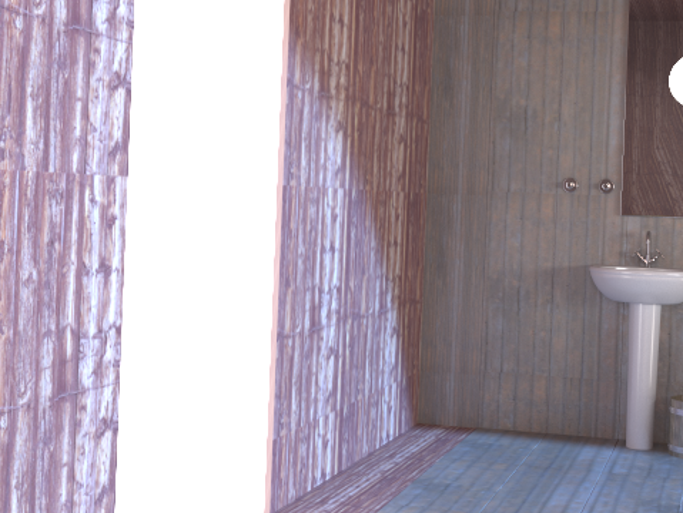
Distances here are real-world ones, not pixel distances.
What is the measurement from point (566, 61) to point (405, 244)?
134cm

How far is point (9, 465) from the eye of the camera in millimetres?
3285

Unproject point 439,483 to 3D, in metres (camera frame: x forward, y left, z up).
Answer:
(5.63, -0.44, -1.00)

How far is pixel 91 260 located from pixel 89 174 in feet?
0.79

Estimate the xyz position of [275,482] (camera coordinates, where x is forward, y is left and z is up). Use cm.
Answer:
(508, 26, -89)

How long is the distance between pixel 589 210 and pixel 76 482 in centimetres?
392

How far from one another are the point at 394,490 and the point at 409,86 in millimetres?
2224

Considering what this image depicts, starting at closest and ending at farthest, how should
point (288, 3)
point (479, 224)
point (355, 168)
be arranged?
1. point (288, 3)
2. point (355, 168)
3. point (479, 224)

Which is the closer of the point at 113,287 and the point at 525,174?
the point at 113,287

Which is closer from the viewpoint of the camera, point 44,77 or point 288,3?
point 44,77

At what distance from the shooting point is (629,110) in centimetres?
669

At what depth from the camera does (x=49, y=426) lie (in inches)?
136

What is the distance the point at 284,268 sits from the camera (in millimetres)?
5038

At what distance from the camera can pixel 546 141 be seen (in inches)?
270

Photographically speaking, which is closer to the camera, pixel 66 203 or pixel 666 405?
pixel 66 203

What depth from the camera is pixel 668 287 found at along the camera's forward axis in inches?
248

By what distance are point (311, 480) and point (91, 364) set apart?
2028mm

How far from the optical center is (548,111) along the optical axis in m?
6.85

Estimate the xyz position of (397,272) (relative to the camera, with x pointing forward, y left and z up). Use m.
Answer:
(6.58, -0.29, -0.08)

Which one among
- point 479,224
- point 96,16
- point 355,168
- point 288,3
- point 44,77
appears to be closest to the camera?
point 44,77

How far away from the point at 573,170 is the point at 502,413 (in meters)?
1.40

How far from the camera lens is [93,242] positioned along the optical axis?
11.9 feet

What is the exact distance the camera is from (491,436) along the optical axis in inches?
266
